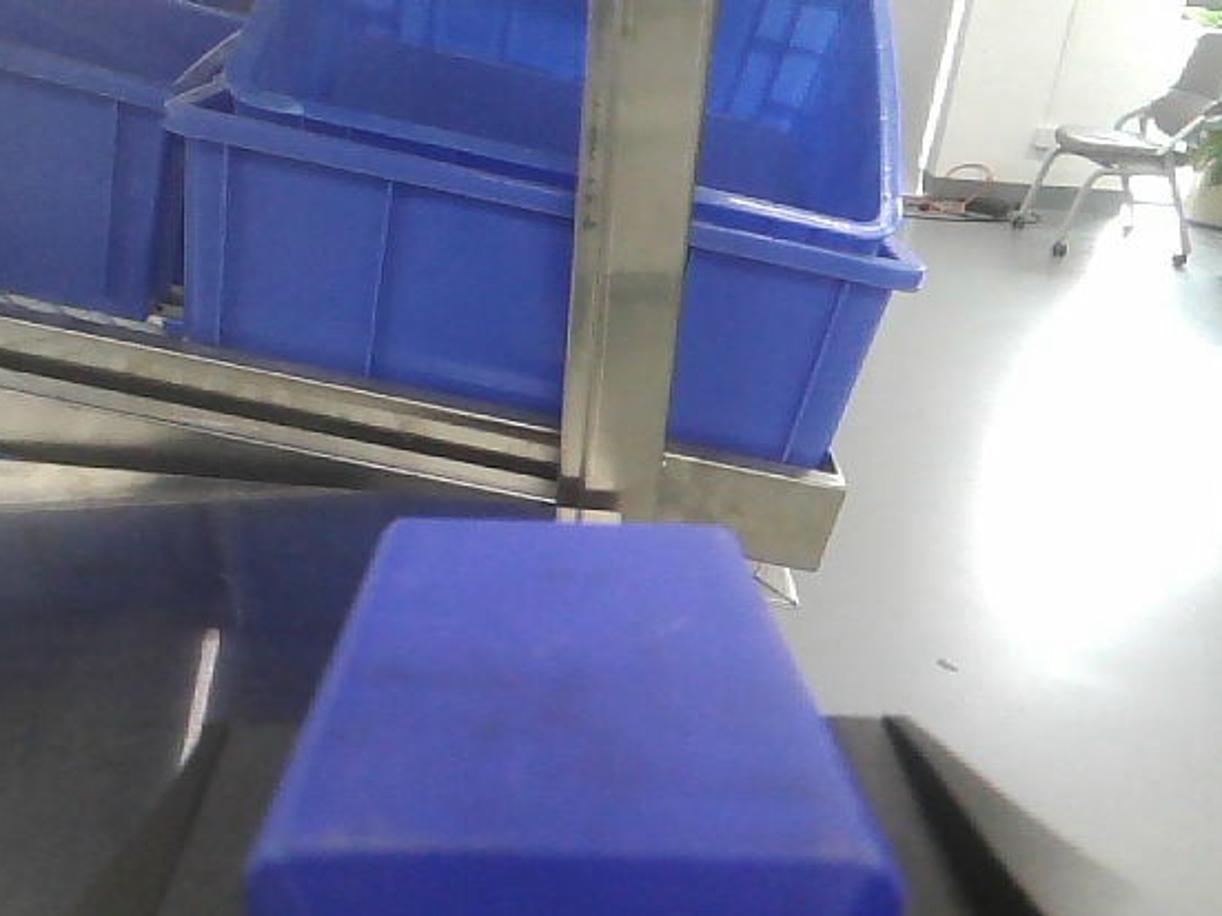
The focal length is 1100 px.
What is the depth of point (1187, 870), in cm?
141.6
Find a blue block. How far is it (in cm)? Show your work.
Pixel: (568, 832)
Edges: (278, 792), (857, 792)
Span in the image = 857 - 278 = 579 px
Physical span ≈ 4.0 cm
Depth = focal length × physical span / span in the image = 1100 × 4.0 / 579 = 7.6 cm
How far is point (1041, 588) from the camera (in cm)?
200.9
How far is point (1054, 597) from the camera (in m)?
1.988
